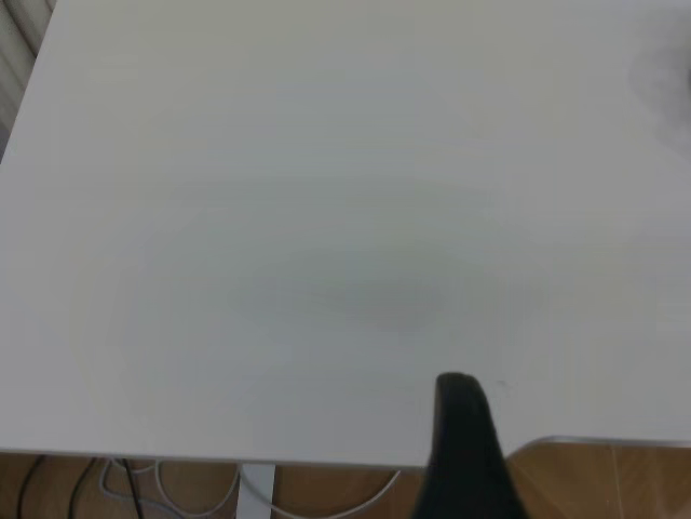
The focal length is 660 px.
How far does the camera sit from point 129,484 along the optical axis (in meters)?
1.310

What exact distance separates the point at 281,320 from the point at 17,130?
0.293m

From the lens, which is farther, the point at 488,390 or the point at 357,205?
the point at 357,205

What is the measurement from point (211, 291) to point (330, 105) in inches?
7.74

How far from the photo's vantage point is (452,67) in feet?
1.940

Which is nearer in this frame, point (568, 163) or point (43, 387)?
point (43, 387)

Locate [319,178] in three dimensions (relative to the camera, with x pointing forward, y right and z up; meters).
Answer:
(0.544, -0.028, 0.073)

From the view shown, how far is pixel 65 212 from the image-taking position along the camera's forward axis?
21.03 inches

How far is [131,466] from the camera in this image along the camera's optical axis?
1.318 m

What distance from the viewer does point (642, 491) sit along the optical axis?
1180mm

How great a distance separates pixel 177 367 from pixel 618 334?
31.7 cm

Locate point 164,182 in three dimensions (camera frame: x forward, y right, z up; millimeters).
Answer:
(545, -154, 70)

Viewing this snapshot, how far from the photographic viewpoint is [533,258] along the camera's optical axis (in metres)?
0.508

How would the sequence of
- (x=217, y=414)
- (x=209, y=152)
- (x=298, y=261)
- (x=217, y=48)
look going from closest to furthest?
(x=217, y=414) → (x=298, y=261) → (x=209, y=152) → (x=217, y=48)

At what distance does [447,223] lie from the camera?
1.717ft

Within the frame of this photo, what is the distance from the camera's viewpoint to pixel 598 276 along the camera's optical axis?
1.642 ft

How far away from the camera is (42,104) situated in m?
0.582

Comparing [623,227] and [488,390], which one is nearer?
[488,390]

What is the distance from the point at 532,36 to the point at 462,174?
0.165m

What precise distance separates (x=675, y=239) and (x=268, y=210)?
1.040ft

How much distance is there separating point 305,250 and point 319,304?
4.7cm

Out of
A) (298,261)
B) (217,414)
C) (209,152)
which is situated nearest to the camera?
(217,414)

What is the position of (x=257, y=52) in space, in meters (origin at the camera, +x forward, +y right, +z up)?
(0.603, -0.086, 0.195)
